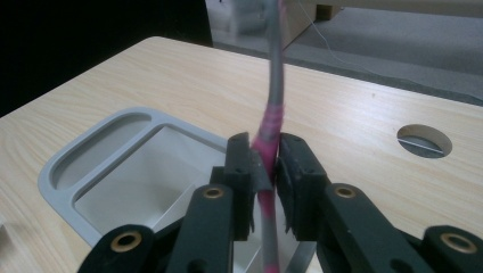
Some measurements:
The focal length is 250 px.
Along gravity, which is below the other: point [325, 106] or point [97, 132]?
point [325, 106]
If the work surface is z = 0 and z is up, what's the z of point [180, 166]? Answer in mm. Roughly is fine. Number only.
67
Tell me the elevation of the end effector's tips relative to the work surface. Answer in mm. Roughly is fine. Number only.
125
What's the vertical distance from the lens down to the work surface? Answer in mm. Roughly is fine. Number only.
210
